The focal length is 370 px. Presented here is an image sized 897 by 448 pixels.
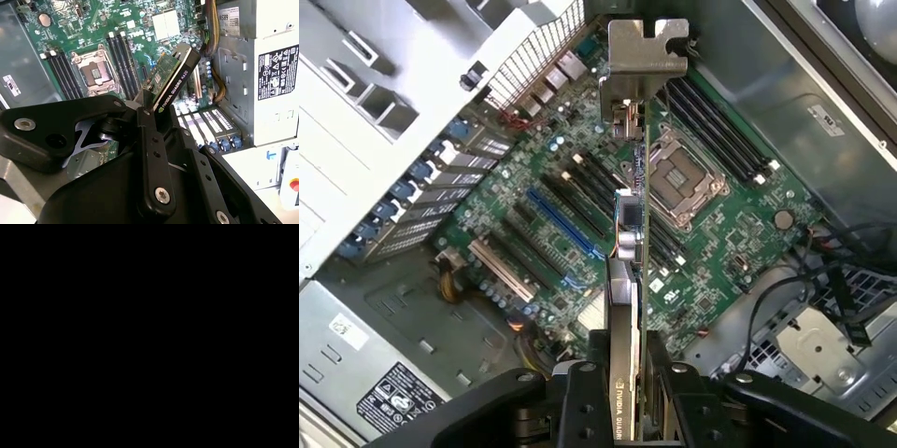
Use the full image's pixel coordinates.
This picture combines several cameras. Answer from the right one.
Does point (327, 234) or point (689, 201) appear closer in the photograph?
point (327, 234)

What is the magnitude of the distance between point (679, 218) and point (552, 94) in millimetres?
177

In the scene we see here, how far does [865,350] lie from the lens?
12.62 inches

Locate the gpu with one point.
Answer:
[632, 232]

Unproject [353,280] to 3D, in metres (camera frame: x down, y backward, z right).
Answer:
(0.039, -0.273, -0.183)

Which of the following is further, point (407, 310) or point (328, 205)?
point (328, 205)

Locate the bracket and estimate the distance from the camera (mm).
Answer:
[646, 57], 113 mm

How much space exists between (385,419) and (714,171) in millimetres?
357

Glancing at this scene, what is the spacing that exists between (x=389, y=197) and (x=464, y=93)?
0.103 meters

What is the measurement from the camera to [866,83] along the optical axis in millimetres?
391

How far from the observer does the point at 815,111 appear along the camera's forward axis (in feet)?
0.901

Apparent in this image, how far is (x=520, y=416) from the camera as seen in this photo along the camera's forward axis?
99mm

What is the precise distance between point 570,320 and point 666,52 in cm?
33.3

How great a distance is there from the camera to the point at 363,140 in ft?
1.308

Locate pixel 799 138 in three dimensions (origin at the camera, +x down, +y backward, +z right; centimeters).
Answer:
(-7.9, -32.3, 17.7)

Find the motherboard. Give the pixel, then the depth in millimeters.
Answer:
(534, 168), 380 millimeters

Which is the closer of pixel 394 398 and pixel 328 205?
pixel 394 398

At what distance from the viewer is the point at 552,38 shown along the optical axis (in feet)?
0.959

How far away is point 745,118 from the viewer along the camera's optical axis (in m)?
0.371

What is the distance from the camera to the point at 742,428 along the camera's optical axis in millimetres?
101
